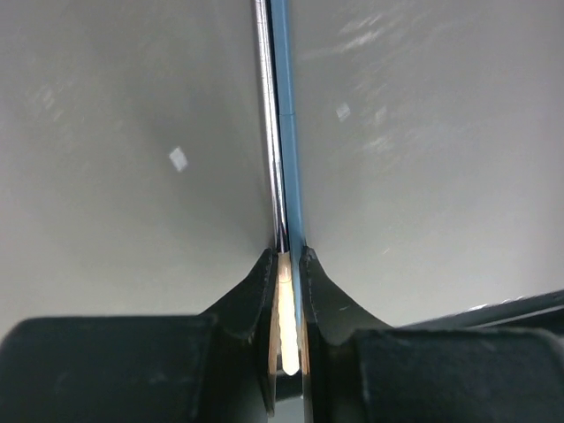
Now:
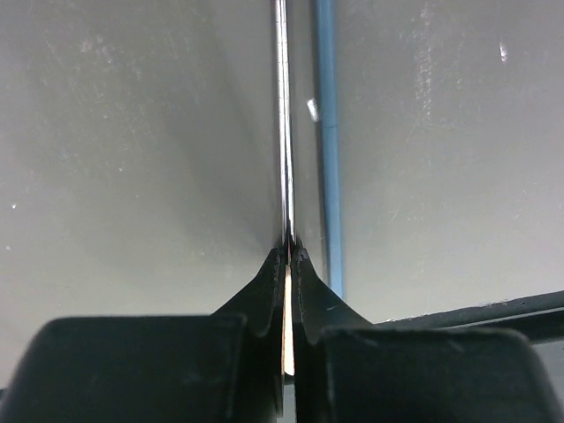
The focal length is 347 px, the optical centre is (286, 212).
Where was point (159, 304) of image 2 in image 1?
hidden
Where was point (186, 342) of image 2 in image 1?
on the gripper
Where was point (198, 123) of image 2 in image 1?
[75, 161]
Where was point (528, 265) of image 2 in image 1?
[416, 291]
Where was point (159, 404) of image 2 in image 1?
on the gripper
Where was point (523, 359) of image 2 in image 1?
on the gripper
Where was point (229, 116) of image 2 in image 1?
[105, 155]
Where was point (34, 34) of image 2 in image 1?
out of view
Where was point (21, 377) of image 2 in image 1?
on the gripper
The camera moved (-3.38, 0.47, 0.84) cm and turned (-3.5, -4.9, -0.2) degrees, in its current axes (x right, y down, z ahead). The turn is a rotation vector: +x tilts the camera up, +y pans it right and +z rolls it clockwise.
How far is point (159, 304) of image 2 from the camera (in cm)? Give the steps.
Match in image 1: hidden, so can't triangulate
Depth ≈ 16.6 cm
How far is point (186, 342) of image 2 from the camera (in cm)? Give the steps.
Match in image 1: it moves with the camera, so can't triangulate
Depth ≈ 3.3 cm
